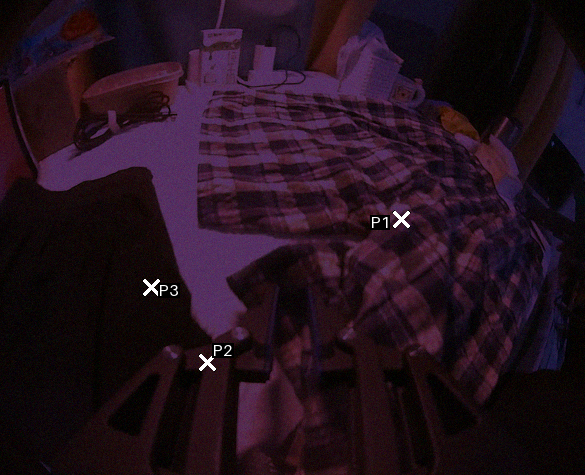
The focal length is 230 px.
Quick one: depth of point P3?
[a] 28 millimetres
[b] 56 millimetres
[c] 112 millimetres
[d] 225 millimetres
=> [c] 112 millimetres
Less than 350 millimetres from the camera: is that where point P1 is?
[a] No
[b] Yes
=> [b] Yes
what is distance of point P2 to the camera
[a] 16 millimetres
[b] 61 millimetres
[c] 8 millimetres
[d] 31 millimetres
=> [b] 61 millimetres
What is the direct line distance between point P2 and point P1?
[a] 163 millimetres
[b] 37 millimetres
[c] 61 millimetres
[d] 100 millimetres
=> [a] 163 millimetres
